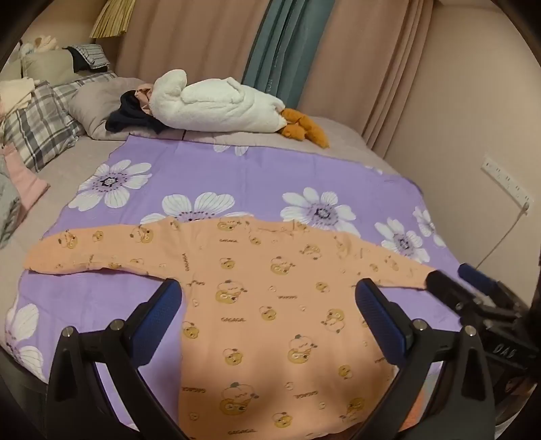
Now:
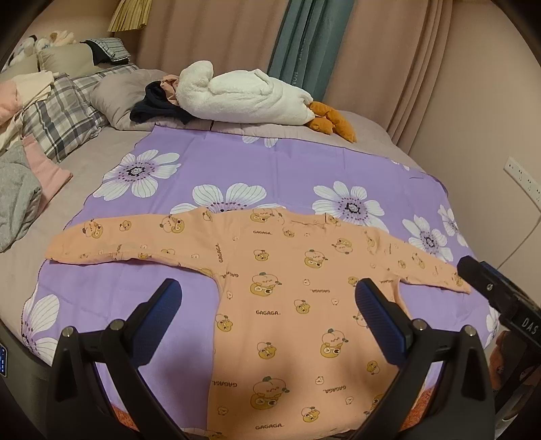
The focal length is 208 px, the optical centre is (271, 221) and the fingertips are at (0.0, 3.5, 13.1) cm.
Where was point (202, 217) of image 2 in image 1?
[170, 226]
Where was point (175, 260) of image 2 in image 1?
[144, 269]
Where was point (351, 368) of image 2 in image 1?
[321, 373]
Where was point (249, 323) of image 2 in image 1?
[215, 330]
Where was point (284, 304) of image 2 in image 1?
[249, 311]
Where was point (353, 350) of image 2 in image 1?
[323, 355]
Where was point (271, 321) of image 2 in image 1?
[237, 328]
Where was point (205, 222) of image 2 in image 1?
[173, 231]
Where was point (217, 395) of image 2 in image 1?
[187, 400]
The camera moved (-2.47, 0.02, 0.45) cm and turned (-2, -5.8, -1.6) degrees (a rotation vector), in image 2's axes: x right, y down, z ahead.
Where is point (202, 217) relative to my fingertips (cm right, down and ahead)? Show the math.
Same point in image 1: (170, 226)
Lens distortion: small
Corrected for the turn = (170, 226) rotated by (2, 5.8, 1.6) degrees = (195, 216)
Disparity in x = 195 - 202 = -7 px, too small to triangulate
Depth by eye ≈ 36.5 cm
Right of the camera ≈ -12.6 cm
Down from the camera ≈ -0.8 cm
From the fingertips = (right, down, depth) - fingertips = (-12.6, -0.8, 36.5) - (0.0, 3.5, 13.1) = (-12.6, -4.3, 23.4) cm
If I closed now, would that point be between the fingertips? no
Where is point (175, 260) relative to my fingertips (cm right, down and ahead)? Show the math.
Same point in image 1: (144, 269)
Lens distortion: too large to triangulate
Depth by eye ≈ 29.1 cm
Right of the camera ≈ -14.6 cm
Down from the camera ≈ 6.0 cm
From the fingertips = (right, down, depth) - fingertips = (-14.6, 6.0, 29.1) - (0.0, 3.5, 13.1) = (-14.6, 2.5, 16.0) cm
If I closed now, would that point be between the fingertips? no
